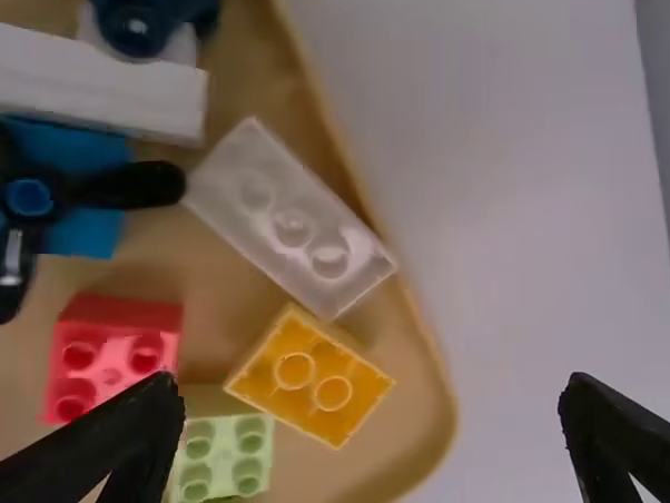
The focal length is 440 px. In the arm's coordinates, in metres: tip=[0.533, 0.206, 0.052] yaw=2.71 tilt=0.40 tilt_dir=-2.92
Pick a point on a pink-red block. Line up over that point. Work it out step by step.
Pink-red block: at (110, 354)
Where the gripper would land: (319, 316)
Gap right in the picture ≈ -0.060 m
Gap up in the picture ≈ -0.003 m
Picture right, in the arm's axes = (cos(yaw), sin(yaw)) = (cos(2.71), sin(2.71)) = (-0.908, 0.418)
Picture up, in the arm's axes = (-sin(yaw), cos(yaw)) = (-0.418, -0.908)
Move = gap right × picture right + gap up × picture up = -0.060 × (-0.908, 0.418) + (-0.003) × (-0.418, -0.908) = (0.056, -0.022) m
New position = tip + move = (0.533, 0.206) + (0.056, -0.022) = (0.589, 0.184) m
Length of the move = √(0.056² + (-0.022)²) = 0.060 m
Already lined up (within 0.02 m)? 0.060 ≥ 0.02, so no
